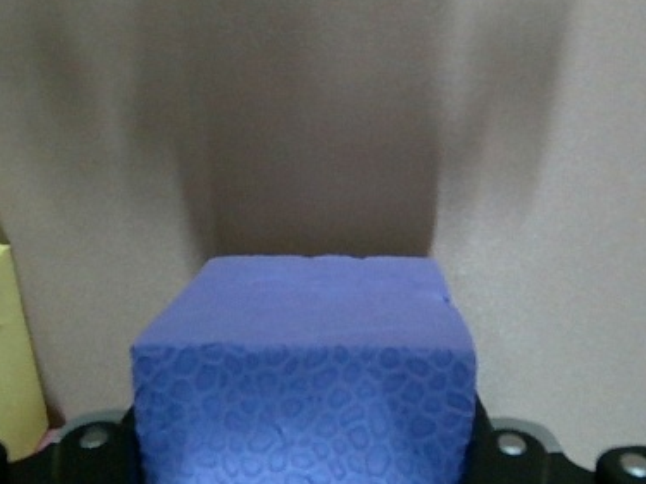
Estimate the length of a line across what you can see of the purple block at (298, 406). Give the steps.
Actual size ≈ 5.8 cm
Endpoints: (135, 406), (474, 406)
Size in the image = 474 - 135 = 339 px
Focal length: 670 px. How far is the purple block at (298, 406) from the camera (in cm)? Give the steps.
Depth = focal length · actual size / size in the image = 670 · 5.8 / 339 = 11.5 cm
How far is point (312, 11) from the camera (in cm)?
16.2
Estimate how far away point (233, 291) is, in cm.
14.4
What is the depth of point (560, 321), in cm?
18.9
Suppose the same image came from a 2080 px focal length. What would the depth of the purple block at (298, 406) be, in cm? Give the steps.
Depth = focal length · actual size / size in the image = 2080 · 5.8 / 339 = 35.6 cm
